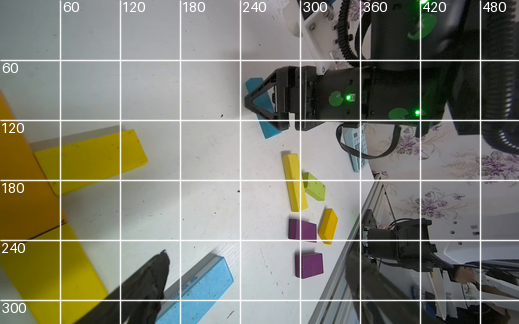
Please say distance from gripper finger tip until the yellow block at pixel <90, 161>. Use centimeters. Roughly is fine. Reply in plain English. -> The yellow block at pixel <90, 161> lies roughly 14 centimeters from the fingertips.
